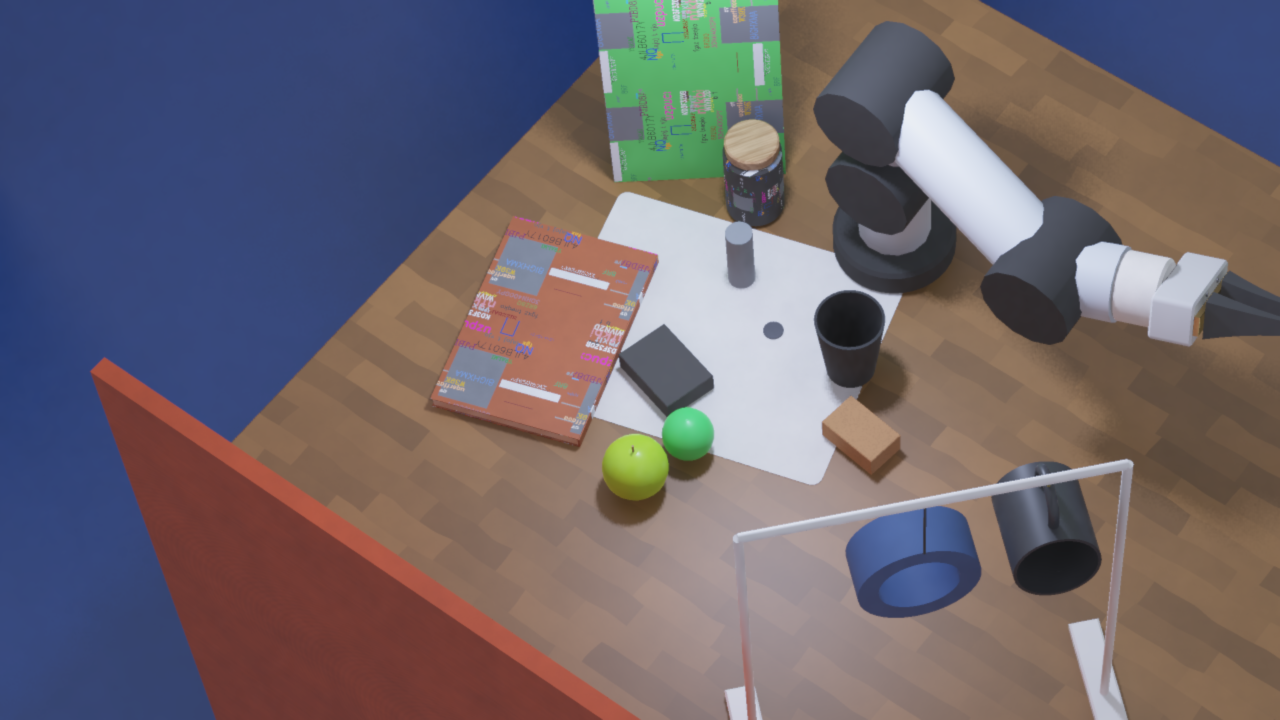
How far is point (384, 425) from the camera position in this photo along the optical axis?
3642 millimetres

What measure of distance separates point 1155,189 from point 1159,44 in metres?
1.155

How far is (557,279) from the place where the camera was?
370.7cm

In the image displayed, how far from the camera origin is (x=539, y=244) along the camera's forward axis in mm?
3733

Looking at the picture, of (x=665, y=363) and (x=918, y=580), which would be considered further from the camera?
(x=665, y=363)

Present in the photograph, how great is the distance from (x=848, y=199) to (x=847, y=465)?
0.272 metres

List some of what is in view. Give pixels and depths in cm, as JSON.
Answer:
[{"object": "box", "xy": [666, 370], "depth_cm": 362.6}]

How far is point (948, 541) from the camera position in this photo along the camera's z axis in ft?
10.271

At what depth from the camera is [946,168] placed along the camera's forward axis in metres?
3.446

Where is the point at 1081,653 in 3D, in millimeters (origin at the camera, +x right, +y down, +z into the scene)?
(431, 286, 3436)

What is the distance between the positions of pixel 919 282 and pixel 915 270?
1.9 centimetres

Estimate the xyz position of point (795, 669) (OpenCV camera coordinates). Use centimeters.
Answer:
(15.3, 30.4, 346.0)

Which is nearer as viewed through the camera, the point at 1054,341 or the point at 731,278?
the point at 1054,341

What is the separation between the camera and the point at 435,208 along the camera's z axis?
4.782m

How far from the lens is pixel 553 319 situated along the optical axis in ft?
12.074

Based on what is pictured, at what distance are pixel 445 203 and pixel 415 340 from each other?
1.106 metres

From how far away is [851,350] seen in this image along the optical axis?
3550 mm

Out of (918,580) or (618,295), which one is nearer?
(918,580)
